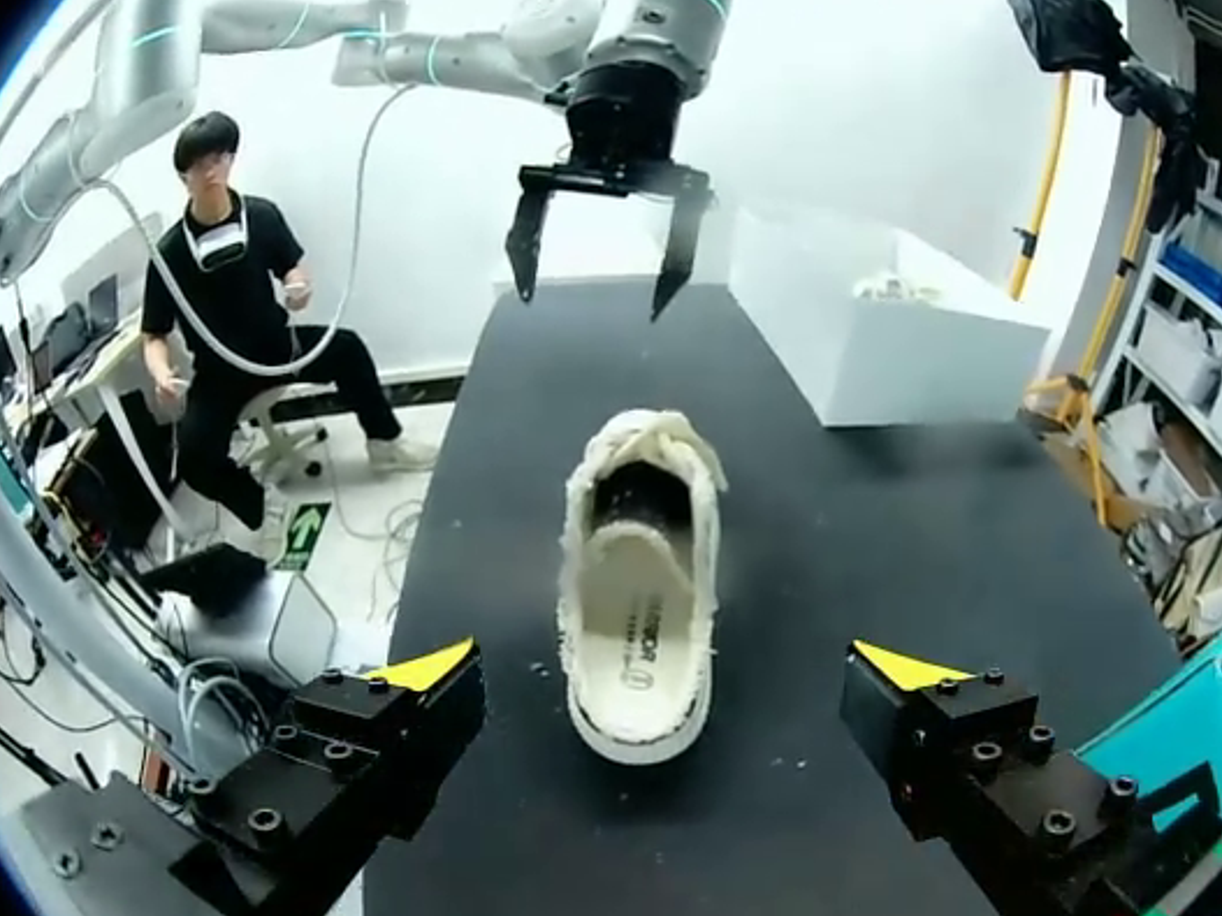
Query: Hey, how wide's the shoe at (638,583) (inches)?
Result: About 3.2 in.
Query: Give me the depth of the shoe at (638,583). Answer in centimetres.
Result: About 27.2 cm.
